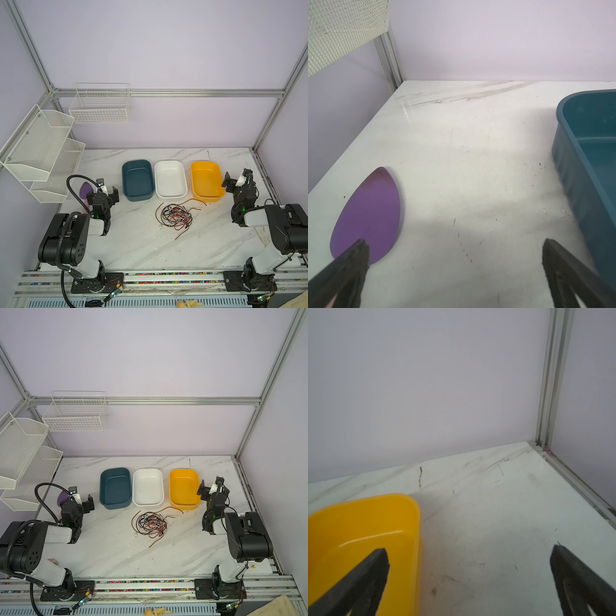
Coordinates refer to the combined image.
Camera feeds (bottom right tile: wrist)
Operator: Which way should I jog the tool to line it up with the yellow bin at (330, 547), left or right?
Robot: left
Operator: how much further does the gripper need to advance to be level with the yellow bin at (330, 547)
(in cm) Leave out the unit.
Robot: 10.2
